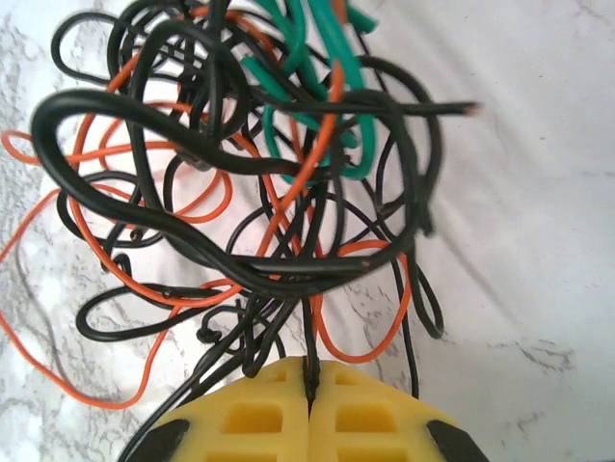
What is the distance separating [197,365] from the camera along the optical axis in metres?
0.13

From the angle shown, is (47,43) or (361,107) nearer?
(361,107)

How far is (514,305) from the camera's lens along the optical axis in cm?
11.3

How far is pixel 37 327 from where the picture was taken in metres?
0.15

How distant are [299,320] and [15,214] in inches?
5.46

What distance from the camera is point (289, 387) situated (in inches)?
2.97

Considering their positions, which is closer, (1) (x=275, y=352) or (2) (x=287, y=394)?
(2) (x=287, y=394)

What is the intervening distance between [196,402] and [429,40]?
141 mm

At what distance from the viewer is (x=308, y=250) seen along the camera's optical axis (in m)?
0.08

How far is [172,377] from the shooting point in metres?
0.13

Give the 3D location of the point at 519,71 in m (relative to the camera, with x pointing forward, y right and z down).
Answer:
(0.131, 0.073, -0.055)

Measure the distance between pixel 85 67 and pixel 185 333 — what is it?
0.450ft

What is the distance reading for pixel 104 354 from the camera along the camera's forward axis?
0.14 m

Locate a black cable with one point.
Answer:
(307, 333)

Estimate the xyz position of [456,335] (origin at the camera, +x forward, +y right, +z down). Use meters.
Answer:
(0.115, 0.045, 0.032)

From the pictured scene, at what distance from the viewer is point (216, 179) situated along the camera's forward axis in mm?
147

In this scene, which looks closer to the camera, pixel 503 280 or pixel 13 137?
pixel 503 280

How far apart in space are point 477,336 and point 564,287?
29 millimetres
